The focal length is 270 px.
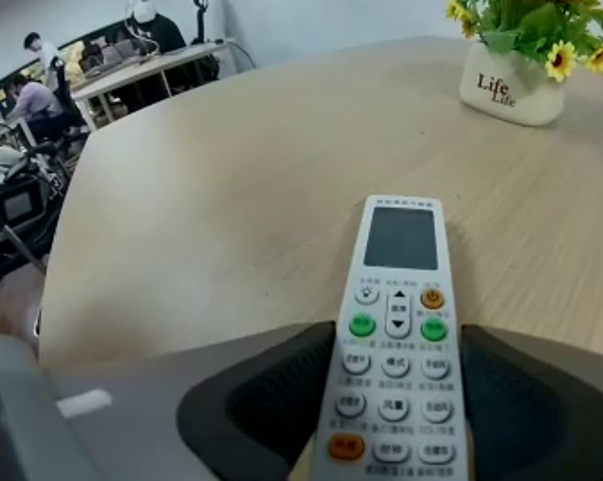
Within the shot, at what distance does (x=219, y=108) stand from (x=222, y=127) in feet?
0.293

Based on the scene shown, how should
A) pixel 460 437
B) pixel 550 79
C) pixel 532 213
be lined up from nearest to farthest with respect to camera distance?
pixel 460 437 < pixel 532 213 < pixel 550 79

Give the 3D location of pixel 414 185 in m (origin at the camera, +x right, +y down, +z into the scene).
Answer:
(0.074, -0.037, 0.167)

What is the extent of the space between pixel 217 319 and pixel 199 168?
164 mm

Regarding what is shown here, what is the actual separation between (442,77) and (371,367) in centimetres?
40.7

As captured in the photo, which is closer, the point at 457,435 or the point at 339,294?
the point at 457,435

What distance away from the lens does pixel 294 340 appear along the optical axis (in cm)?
9.6

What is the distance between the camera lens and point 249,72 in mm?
531

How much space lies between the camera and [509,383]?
5.7cm

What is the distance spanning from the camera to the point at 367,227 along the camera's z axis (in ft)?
0.402

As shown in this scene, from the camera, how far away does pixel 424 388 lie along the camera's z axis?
0.080 meters

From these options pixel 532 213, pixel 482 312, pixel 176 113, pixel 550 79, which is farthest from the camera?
pixel 176 113

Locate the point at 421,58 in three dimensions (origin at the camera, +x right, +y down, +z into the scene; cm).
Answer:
(21.5, -36.4, 42.2)

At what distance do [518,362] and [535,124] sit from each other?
0.252m

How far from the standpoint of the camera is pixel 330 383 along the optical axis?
0.093 m

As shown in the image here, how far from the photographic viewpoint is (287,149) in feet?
0.795

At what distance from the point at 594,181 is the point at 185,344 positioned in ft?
0.920

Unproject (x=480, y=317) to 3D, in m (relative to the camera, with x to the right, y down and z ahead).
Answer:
(0.073, 0.036, 0.097)

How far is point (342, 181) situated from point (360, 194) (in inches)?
0.81

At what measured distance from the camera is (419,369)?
0.279ft

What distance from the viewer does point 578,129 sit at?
16.0cm

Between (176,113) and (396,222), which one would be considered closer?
(396,222)

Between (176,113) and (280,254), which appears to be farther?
(176,113)
